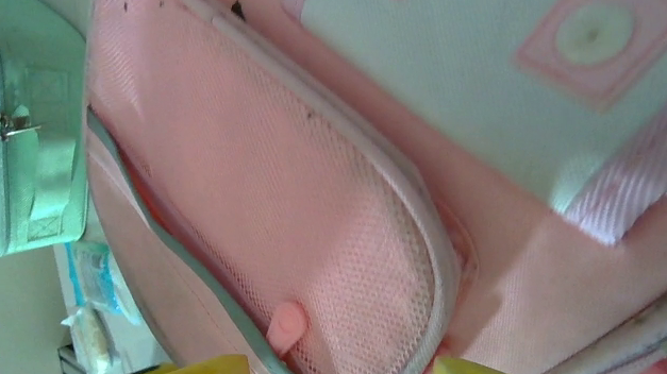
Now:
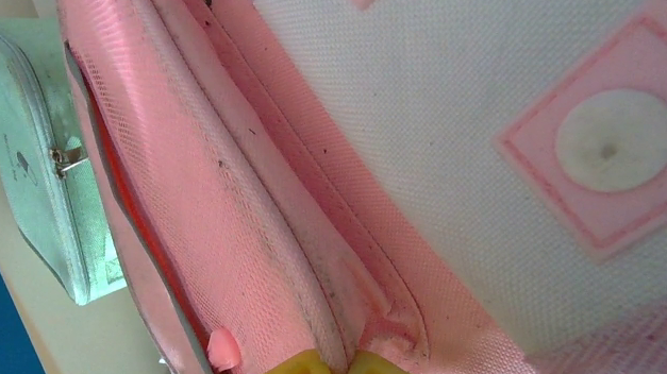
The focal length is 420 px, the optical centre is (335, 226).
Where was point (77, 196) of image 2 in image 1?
[15, 158]
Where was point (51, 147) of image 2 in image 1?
[0, 111]
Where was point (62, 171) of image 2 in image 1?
[6, 135]
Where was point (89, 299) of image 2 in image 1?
[5, 253]
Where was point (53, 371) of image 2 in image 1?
out of view
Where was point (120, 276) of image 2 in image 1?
[41, 236]
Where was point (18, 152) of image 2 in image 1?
out of view
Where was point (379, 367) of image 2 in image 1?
on the gripper
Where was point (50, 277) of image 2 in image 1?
out of view
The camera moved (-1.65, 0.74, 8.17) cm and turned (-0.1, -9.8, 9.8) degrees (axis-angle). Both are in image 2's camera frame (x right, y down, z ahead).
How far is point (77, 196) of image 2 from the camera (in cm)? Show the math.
Match in image 1: (15, 158)
Lens distortion: small
Corrected for the turn = (15, 158) rotated by (0.1, 9.8, -9.8) degrees = (110, 208)
Parallax in x = 110 - 77 = 33 px
Pixels from centre = 110 - 335 = -225 px
Depth = (focal length * move right - pixels from centre * move ahead) / parallax = (420 * (-1.65) - (-225) * 8.17) / 33 = (-693 - (-1838.25)) / 33 = 1145.25 / 33 = 34.7 cm
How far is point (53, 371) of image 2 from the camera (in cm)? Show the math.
Match in image 1: out of view, so can't triangulate
Depth by eye ≈ 54.9 cm
